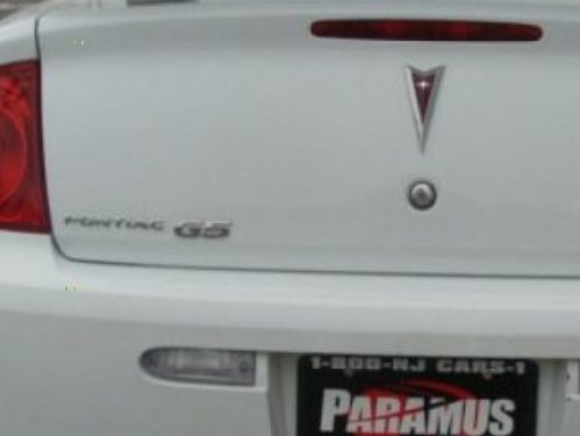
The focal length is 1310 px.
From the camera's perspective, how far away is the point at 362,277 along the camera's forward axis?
7.22ft

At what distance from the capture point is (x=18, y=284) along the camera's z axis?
2259 mm

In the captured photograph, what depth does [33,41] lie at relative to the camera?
2356 mm

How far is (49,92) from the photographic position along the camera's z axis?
2311 mm

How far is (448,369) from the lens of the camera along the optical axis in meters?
2.16

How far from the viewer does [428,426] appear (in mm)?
2195

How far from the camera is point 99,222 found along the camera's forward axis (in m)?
2.27

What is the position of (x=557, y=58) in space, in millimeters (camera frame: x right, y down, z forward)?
(452, -270, 2179)

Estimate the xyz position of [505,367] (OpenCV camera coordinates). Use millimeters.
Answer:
(356, 248, 2147)

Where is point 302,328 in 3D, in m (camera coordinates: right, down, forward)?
(0.02, 0.18, 2.14)

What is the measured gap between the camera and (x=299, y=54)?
222cm

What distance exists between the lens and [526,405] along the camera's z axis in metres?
2.16
